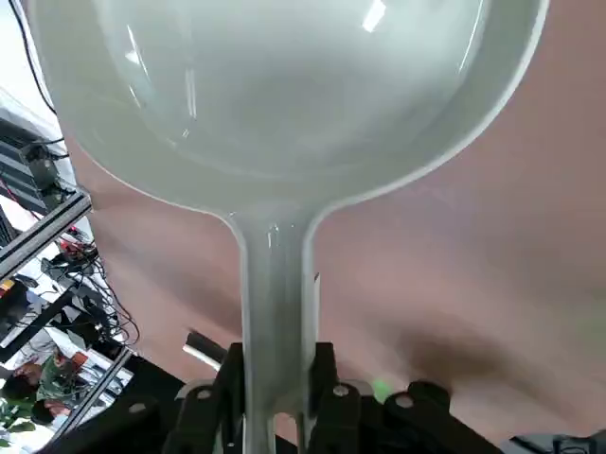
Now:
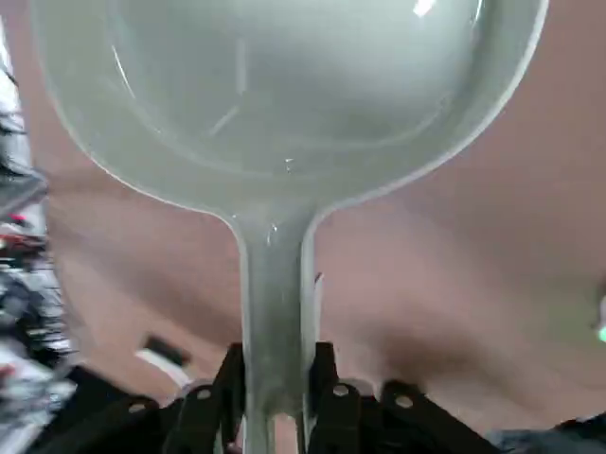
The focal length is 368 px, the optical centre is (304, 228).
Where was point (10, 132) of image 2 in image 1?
[57, 157]
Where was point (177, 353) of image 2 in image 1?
[215, 349]
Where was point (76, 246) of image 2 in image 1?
[120, 253]
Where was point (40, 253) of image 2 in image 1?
[91, 259]
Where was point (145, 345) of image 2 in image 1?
[187, 341]
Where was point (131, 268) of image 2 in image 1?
[168, 272]
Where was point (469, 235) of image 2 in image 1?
[480, 243]
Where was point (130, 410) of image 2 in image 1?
on the gripper
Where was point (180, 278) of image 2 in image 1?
[212, 282]
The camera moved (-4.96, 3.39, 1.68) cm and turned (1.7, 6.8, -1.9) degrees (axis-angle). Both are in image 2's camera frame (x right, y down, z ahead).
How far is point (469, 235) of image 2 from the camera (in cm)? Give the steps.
In image 1: (480, 243)
Lens distortion: small
Corrected for the turn = (480, 243) rotated by (-1.7, -6.8, 1.9) degrees = (429, 258)
Disparity in x = 429 - 469 = -40 px
Pixels from centre = 429 - 304 = 125 px
Depth = (focal length * move right - pixels from centre * move ahead) / disparity = (368 * (-4.96) - 125 * 1.68) / (-40) = (-1825.28 - 210) / (-40) = -2035.28 / (-40) = 50.9 cm
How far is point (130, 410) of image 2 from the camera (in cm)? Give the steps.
In image 1: it moves with the camera, so can't triangulate
Depth: about 10.1 cm
